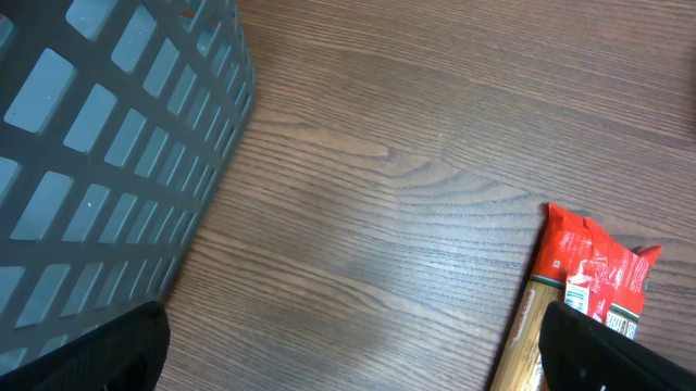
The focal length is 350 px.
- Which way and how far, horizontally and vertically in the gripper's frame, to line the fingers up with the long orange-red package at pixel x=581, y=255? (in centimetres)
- To center the long orange-red package at pixel x=581, y=255 on the tool axis, the gripper moves 18.1 cm right and 8.9 cm down.
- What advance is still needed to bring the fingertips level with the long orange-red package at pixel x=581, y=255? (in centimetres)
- Along the tool axis, the long orange-red package at pixel x=581, y=255 sits beyond the tool tip by 15.5 cm.
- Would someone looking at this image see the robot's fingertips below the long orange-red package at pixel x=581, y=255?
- Yes.
